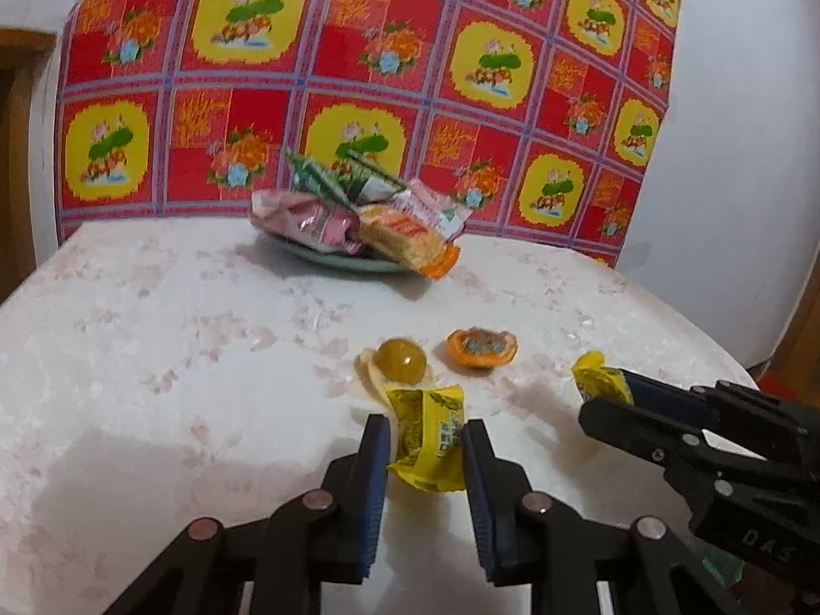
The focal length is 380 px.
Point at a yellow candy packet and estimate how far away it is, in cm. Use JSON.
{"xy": [428, 435], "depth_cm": 11.6}
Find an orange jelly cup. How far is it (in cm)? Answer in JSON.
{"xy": [481, 346], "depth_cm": 20.2}
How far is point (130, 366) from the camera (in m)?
0.144
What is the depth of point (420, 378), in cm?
18.2
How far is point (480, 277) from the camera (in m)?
0.342
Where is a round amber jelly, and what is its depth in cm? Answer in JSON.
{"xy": [400, 360], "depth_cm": 17.6}
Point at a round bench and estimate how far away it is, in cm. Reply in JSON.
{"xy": [127, 379], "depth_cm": 13.7}
